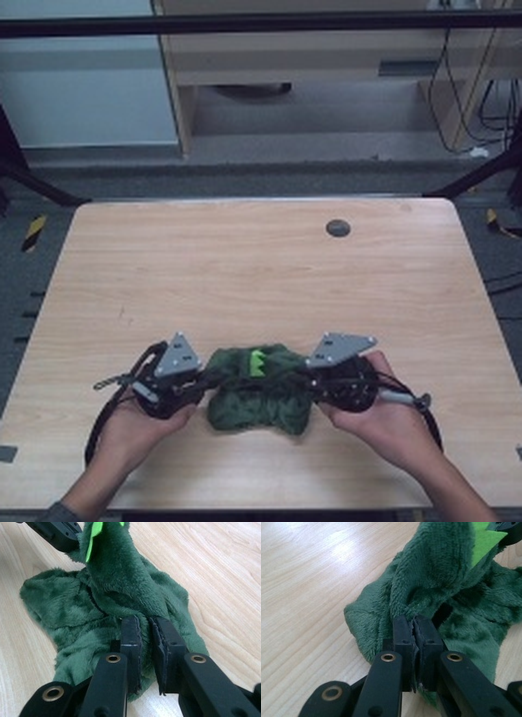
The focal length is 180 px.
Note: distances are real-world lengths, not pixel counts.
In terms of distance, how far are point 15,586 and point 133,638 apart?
187 mm

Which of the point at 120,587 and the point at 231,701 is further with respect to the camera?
the point at 120,587

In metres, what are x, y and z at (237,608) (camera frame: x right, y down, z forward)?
(0.123, -0.013, 0.202)

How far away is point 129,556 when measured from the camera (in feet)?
0.331

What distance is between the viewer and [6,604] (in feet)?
0.615

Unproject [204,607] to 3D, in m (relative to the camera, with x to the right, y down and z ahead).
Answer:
(0.083, -0.013, 0.200)

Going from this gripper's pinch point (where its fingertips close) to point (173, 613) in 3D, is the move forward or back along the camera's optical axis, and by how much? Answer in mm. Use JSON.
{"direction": "forward", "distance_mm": 19}

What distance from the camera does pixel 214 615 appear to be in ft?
0.641

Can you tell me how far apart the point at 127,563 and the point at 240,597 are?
174 millimetres

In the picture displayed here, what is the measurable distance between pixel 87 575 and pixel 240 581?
0.624 ft

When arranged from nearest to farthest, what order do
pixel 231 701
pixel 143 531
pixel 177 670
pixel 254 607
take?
pixel 231 701
pixel 177 670
pixel 254 607
pixel 143 531

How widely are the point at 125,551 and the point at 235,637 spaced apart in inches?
5.91

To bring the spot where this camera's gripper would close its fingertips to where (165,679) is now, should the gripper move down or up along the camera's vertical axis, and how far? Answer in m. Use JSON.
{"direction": "down", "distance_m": 0.019}

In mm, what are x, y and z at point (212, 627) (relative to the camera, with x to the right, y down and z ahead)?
(87, 9, 187)

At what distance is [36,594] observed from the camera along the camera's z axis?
0.169 m

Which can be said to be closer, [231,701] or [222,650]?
[231,701]

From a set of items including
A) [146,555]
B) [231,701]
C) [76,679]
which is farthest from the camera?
[146,555]

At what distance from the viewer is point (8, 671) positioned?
0.499 ft

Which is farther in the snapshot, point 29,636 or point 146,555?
point 146,555

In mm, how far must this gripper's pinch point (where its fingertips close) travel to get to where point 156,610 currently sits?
16

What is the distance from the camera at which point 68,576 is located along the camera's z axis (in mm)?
182

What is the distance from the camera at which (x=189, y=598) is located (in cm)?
20.6

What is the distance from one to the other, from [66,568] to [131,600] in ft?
0.481

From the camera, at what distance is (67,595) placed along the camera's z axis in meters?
0.169

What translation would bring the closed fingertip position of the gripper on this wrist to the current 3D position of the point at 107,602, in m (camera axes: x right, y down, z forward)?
(-0.024, -0.018, 0.013)

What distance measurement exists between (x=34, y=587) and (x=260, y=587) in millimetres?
262

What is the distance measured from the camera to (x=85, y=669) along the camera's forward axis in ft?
0.356
